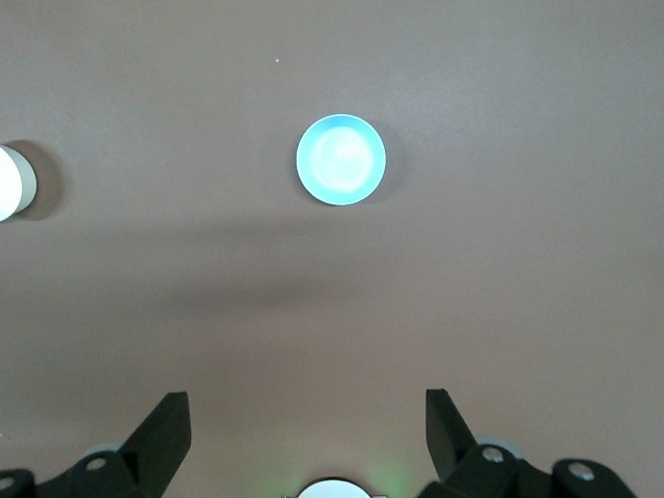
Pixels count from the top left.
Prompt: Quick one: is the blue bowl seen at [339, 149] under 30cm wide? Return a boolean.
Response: true

